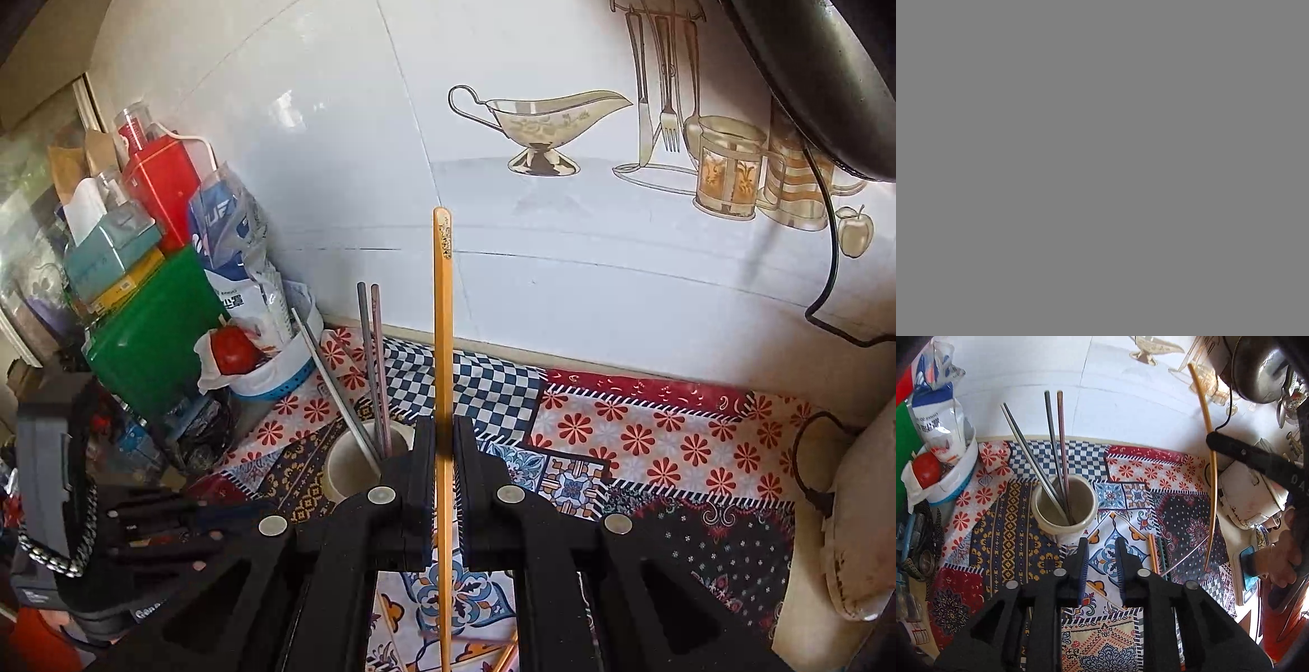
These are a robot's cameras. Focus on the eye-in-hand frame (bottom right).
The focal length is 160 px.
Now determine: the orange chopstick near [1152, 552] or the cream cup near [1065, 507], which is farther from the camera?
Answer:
the orange chopstick
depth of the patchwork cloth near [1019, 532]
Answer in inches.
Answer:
10.2 inches
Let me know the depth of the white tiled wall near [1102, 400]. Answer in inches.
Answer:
10.7 inches
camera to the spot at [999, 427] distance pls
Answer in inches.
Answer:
10.9 inches
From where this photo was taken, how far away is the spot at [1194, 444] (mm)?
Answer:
392 millimeters
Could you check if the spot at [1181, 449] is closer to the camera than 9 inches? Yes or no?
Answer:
no
